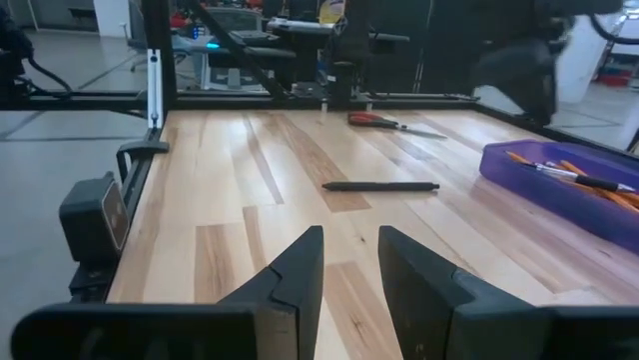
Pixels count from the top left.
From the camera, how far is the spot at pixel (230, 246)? The spot at pixel (230, 246) is at a depth of 27.4 cm.
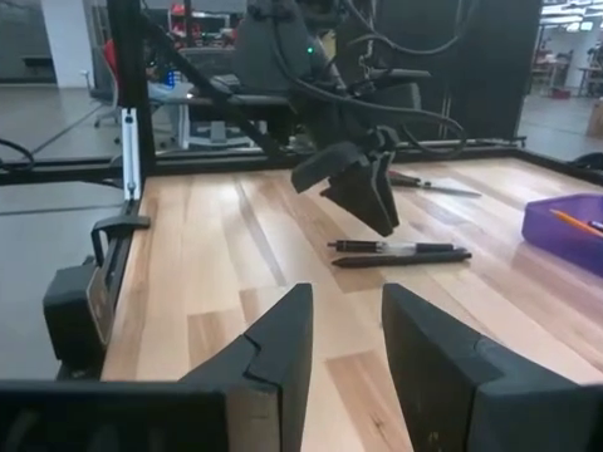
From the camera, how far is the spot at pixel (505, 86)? The spot at pixel (505, 86) is at a depth of 337.0 cm.
